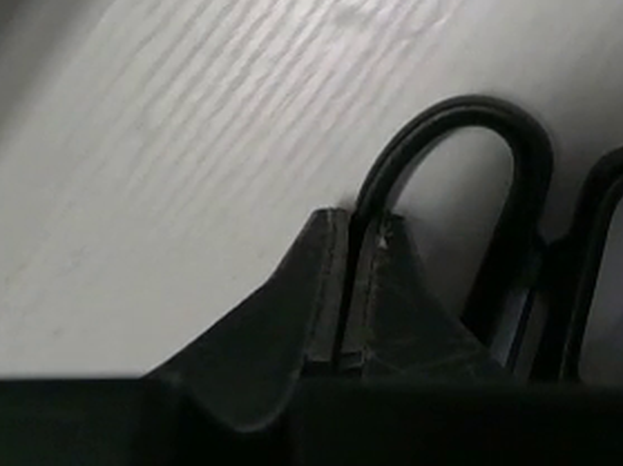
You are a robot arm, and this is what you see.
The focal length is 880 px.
Does the point at (483,362) or the point at (222,108) sit farther from the camera? Reply in plain English.
Answer: Ranking the point at (483,362) and the point at (222,108) by depth, the farther comes out as the point at (222,108).
What depth does the camera see the scissors seen at (579,241) at (centimetres)? Reply in plain English.
Answer: The scene depth at the scissors seen at (579,241) is 13.9 centimetres.
What is the distance between the camera and the point at (519,351) (centimetres)? Reply in plain English.
Answer: By my estimate, the point at (519,351) is 14.7 centimetres from the camera.
Measured from the camera, is the point at (108,72) farther than the point at (420,297)? True or false?
Answer: true
From the scissors seen at (579,241), how far is the point at (483,362) (centimetres)? Reply in plain English.
Answer: Going straight from the scissors seen at (579,241) to the point at (483,362) covers 6.2 centimetres.
what is distance between the point at (416,186) and the point at (420,297)
In centimetres, please. Reply in plain English.
Answer: The point at (416,186) and the point at (420,297) sit about 4.7 centimetres from each other.
